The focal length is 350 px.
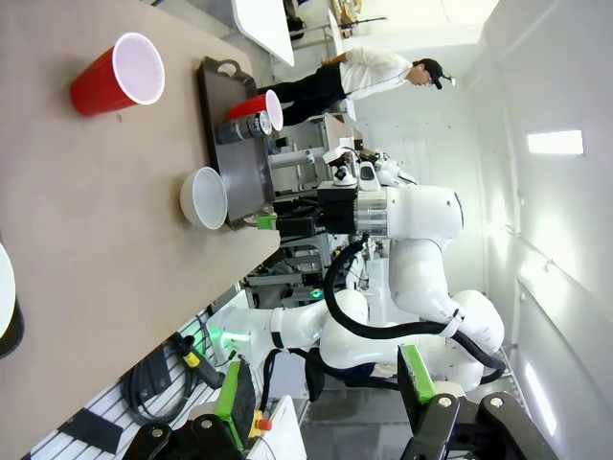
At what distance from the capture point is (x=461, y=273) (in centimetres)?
429.4

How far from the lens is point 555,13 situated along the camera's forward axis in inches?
68.89

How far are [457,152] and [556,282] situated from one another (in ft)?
7.273

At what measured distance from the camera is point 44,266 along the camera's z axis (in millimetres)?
356

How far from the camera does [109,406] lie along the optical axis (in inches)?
18.91

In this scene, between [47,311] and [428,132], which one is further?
[428,132]

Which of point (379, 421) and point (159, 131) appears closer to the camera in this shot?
point (159, 131)

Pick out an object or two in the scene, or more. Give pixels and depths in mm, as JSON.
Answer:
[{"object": "red cup", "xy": [260, 107], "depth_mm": 738}]

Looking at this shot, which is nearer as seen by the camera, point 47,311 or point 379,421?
point 47,311

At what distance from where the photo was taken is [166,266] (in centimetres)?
61.4

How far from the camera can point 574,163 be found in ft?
6.640

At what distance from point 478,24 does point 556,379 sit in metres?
3.951

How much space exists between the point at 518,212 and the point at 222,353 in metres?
3.452

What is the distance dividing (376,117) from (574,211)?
2.786 m

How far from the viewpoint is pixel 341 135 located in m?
2.202

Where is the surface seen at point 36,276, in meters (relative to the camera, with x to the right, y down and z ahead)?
(-0.323, 0.048, 0.341)

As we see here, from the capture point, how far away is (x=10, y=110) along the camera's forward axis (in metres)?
0.290

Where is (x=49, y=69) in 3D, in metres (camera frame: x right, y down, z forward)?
(-0.339, -0.228, 0.344)
